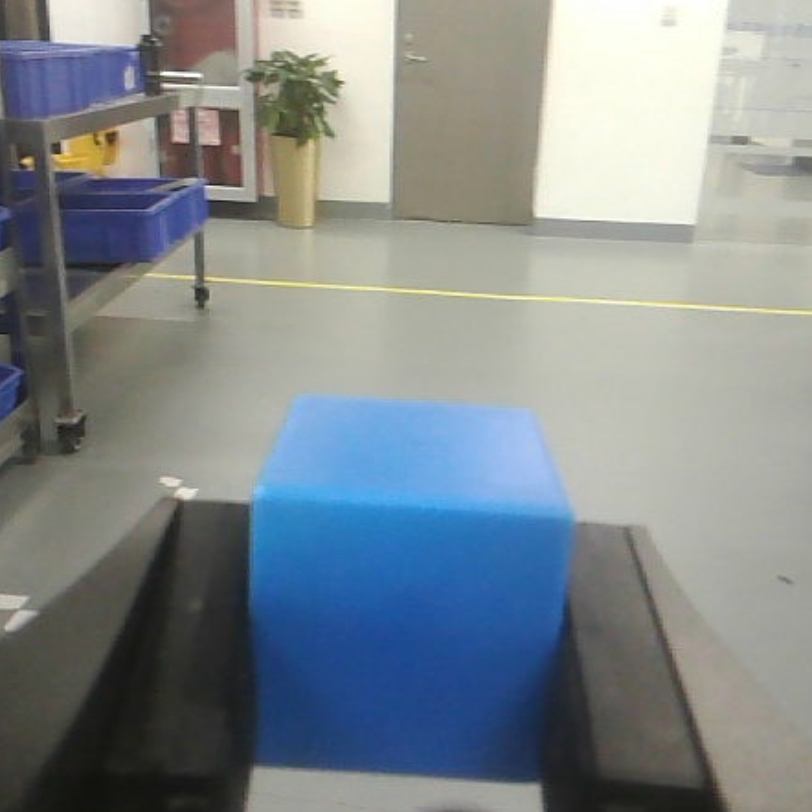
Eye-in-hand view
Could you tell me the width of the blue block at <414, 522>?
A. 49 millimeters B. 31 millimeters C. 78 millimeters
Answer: B.
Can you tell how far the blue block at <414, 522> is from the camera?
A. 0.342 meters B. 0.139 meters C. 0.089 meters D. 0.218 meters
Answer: C.
